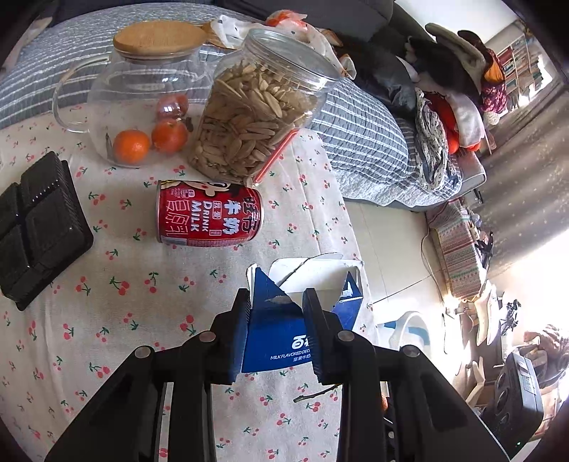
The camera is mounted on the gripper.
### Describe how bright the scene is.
The scene is well lit, with the table and the objects on it clearly visible.

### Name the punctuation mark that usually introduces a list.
A colon

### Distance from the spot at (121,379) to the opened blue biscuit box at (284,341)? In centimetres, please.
9.6 centimetres

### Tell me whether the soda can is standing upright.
No, the can is lying on its side.

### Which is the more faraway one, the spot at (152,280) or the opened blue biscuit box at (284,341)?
the spot at (152,280)

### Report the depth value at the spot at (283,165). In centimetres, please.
28.1 centimetres

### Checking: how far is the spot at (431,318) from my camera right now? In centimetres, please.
90.9 centimetres

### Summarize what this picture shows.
A black gripper reaches toward a torn blue and white package on a floral-patterned cloth, near a red soda can, a jar of seeds or nuts in their shells, a glass pitcher with round orange-red fruits inside and a black segmented object, with a bed and a cluttered floor beyond.

